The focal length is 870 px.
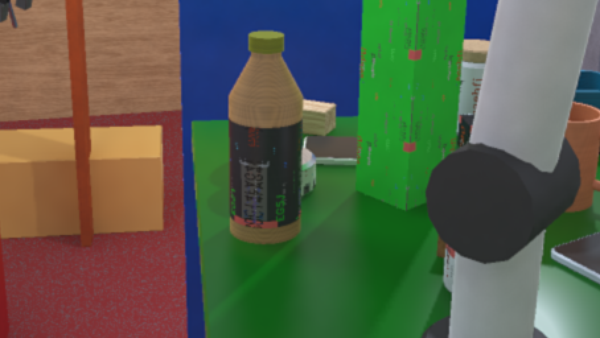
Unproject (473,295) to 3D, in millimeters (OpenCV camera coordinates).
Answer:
(105, 76, 523)

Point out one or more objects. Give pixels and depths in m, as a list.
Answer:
- box [407, 86]: 0.794 m

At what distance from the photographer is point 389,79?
81.0 cm

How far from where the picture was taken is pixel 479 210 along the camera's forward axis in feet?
1.610

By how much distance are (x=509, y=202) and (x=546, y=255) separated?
0.297 m

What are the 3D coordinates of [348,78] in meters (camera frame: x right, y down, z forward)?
(0.081, -0.152, 1.452)

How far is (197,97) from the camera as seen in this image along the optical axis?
1.428m

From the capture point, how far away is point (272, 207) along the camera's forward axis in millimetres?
756

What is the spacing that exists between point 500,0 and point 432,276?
304 millimetres

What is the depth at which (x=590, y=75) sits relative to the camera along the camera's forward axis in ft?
3.663

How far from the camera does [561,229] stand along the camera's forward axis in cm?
80.2

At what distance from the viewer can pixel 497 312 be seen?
520 mm

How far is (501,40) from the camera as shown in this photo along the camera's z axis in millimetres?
468
